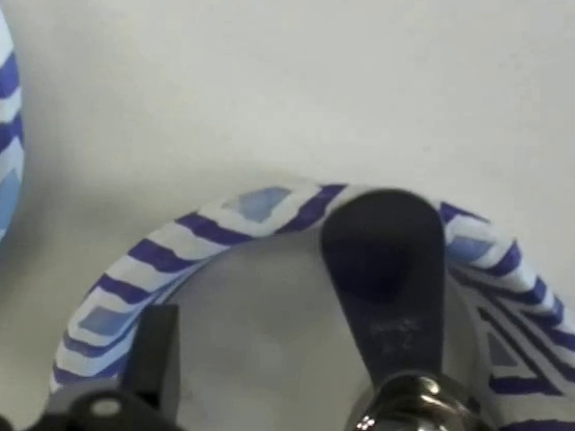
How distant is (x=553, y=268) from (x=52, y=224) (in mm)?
144

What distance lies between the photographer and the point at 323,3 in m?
0.190

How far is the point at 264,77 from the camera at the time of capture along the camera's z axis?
19.8 centimetres

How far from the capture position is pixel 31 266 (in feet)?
0.721

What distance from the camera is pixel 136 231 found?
215 mm

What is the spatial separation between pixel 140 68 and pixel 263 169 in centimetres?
4.2

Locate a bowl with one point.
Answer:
(262,203)

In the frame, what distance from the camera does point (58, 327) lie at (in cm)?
22.8

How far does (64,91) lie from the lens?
0.198 meters

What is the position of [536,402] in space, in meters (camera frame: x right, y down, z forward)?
(0.068, 0.052, 0.212)

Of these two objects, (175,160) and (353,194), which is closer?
(353,194)

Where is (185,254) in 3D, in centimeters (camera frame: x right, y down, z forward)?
(-2.4, 0.9, 17.7)

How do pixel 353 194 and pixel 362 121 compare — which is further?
pixel 362 121

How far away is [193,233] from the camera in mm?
175

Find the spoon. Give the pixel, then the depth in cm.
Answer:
(407, 347), 19.4 cm

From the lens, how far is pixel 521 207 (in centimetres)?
21.3

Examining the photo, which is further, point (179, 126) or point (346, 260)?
point (179, 126)

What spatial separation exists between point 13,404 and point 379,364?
12.3 centimetres
